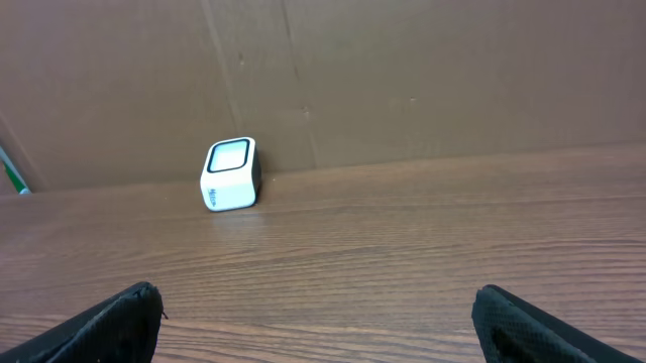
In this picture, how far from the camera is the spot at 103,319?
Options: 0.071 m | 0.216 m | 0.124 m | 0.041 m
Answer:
0.071 m
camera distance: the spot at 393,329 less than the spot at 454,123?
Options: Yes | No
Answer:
Yes
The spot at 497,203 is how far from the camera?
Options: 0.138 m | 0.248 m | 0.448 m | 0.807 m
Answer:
0.448 m
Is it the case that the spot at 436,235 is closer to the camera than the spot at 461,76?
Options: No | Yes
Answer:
Yes
